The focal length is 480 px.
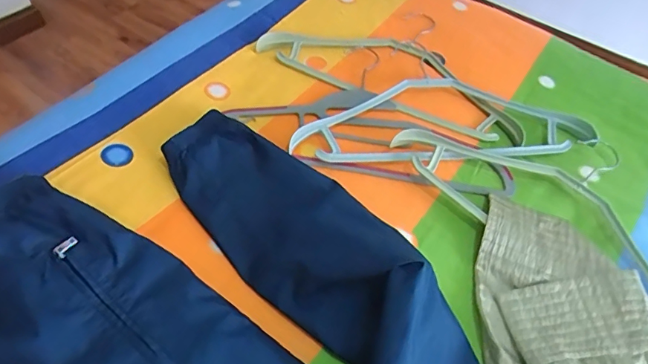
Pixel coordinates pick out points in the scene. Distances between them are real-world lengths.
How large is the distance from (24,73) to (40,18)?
25.4 centimetres

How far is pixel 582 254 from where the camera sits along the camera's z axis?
530 millimetres

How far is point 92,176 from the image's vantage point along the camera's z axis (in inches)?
21.86

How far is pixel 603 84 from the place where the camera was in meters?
0.678

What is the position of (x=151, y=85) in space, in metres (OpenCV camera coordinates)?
(-0.235, -0.131, 0.648)

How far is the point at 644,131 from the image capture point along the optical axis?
67.0cm

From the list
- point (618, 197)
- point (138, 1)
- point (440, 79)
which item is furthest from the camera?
point (138, 1)

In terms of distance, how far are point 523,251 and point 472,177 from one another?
0.401ft

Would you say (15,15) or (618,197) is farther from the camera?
(15,15)

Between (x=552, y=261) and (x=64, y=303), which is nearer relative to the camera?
(x=64, y=303)

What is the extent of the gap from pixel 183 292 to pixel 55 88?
117.2 cm

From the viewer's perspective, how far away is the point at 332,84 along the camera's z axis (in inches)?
26.37

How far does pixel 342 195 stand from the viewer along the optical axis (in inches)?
21.01

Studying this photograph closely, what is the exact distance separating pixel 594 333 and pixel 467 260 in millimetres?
138

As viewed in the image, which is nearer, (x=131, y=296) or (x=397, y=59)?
(x=131, y=296)

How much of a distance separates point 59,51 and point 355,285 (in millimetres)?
1372

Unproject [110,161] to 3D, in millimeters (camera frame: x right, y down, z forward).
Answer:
(-257, -25, 573)

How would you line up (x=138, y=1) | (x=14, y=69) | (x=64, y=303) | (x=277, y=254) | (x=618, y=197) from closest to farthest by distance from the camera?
(x=64, y=303), (x=277, y=254), (x=618, y=197), (x=14, y=69), (x=138, y=1)

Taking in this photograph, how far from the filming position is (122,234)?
1.549 feet

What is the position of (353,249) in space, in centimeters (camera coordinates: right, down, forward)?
(2.8, 6.4, 45.2)

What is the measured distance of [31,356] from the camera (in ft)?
1.302

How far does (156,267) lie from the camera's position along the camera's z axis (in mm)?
460

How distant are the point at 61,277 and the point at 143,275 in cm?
7.3
